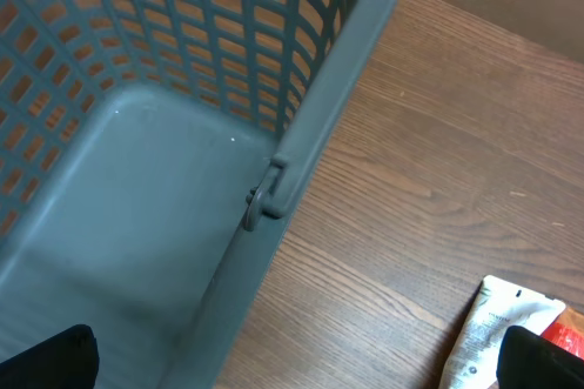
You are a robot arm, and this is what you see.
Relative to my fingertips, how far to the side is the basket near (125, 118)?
left by 187 mm

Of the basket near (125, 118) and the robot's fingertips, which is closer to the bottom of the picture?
the robot's fingertips

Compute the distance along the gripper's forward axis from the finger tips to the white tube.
220 mm

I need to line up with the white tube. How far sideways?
right by 209 mm

